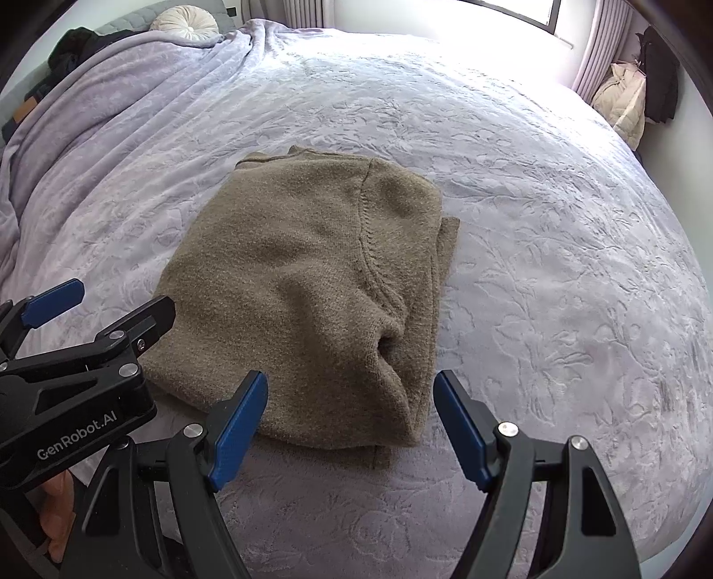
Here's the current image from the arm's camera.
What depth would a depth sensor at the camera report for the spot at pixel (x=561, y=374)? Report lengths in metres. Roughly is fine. 0.16 meters
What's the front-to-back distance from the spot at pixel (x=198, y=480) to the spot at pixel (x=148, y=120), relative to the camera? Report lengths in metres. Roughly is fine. 0.35 meters
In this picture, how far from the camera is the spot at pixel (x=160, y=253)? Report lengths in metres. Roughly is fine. 0.23 meters
